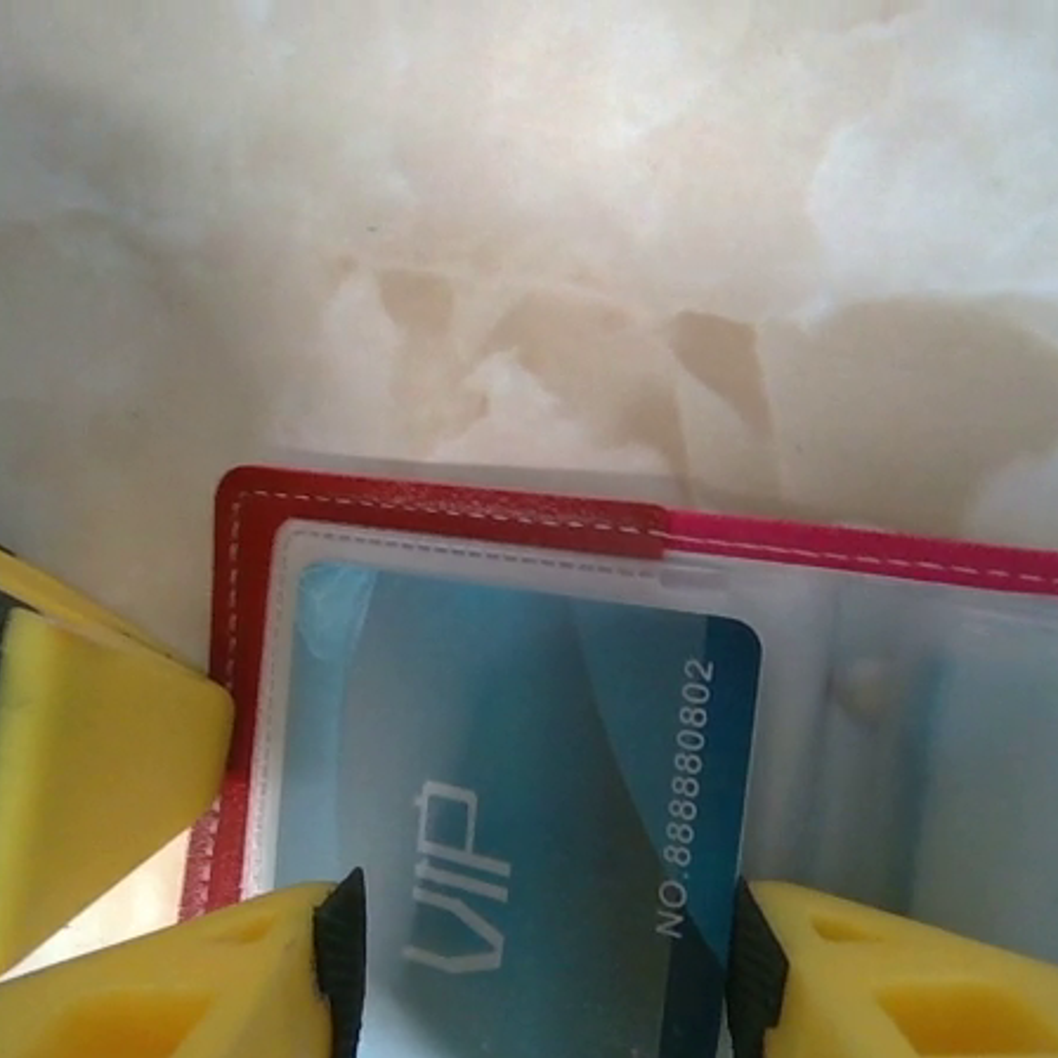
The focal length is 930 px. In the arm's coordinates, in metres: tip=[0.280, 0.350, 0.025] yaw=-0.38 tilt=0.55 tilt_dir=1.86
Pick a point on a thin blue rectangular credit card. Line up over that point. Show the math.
Thin blue rectangular credit card: pixel (527, 756)
Spot straight below the gripper: (557, 912)
Error right in the picture ≈ -0.003 m
Error up in the picture ≈ 0.016 m
Picture right, in the arm's axes = (cos(yaw), sin(yaw)) = (cos(-0.38), sin(-0.38)) = (0.929, -0.371)
Picture up, in the arm's axes = (-sin(yaw), cos(yaw)) = (0.371, 0.929)
Move = error right × picture right + error up × picture up = -0.003 × (0.929, -0.371) + 0.016 × (0.371, 0.929) = (0.003, 0.016) m
Target = tip + move = (0.280, 0.350) + (0.003, 0.016) = (0.283, 0.366) m
Distance to move = √(0.003² + 0.016²) = 0.016 m
Lined up before moving (within 0.02 m)? 0.016 < 0.02, so yes
